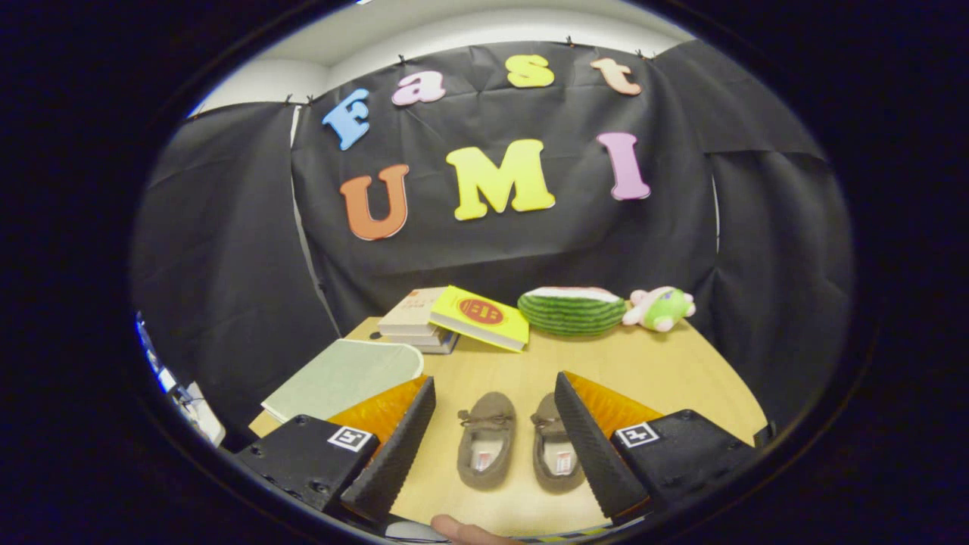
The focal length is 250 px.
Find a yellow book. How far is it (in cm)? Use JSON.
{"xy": [465, 312], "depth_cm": 65.8}
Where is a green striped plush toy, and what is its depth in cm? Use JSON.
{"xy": [566, 311], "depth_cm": 61.0}
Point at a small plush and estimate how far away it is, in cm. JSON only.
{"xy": [664, 305], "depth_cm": 53.1}
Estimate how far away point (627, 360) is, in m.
0.506
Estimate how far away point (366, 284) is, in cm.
98.5
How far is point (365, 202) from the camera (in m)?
0.888
